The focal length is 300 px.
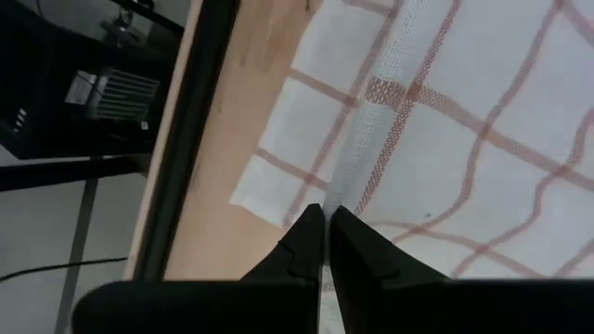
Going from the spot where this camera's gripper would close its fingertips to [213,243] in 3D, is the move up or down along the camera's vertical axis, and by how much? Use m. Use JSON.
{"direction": "down", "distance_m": 0.050}

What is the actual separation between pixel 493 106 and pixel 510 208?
0.068m

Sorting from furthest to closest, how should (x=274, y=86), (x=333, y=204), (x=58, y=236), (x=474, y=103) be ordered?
(x=58, y=236)
(x=274, y=86)
(x=474, y=103)
(x=333, y=204)

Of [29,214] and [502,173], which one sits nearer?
[502,173]

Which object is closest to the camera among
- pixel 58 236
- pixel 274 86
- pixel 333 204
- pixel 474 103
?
pixel 333 204

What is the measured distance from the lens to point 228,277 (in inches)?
10.95

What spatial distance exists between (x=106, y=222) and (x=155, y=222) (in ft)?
3.925

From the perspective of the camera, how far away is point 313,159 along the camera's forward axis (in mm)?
212

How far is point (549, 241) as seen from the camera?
7.47 inches

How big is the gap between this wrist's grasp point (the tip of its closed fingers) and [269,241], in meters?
0.162

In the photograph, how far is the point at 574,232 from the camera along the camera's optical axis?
18.6cm

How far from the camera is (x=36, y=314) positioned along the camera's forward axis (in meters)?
1.431

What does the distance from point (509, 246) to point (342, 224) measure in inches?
6.69

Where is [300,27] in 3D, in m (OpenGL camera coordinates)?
(0.001, 0.113, -0.237)

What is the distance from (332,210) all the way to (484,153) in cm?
14.5

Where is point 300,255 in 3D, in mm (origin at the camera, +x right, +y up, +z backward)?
(0, -19, -68)

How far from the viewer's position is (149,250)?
29.0cm

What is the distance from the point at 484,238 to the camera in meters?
0.198

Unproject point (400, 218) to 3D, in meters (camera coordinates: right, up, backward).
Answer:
(0.067, -0.032, -0.198)

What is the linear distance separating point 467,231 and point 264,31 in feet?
0.706

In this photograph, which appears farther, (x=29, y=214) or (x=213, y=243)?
(x=29, y=214)

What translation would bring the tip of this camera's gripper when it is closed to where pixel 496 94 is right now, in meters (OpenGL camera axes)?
(0.111, 0.066, -0.074)

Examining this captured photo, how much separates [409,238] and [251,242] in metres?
0.136

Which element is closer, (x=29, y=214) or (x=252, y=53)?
(x=252, y=53)

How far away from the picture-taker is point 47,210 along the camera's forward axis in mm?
1345

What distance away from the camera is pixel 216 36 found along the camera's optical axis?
24.5 cm

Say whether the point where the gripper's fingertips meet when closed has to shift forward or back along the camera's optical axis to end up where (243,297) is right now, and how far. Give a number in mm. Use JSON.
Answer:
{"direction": "back", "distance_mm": 75}
